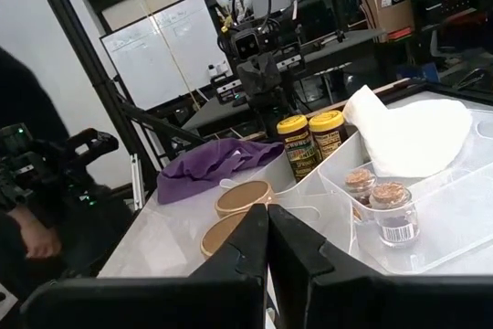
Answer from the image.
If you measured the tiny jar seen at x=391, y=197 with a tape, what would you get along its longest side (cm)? It measures roughly 6.8 centimetres.
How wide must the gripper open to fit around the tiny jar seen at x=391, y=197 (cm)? Around 3.9 centimetres, I'd say.
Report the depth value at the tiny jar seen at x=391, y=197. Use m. It's roughly 0.290 metres from the lens.
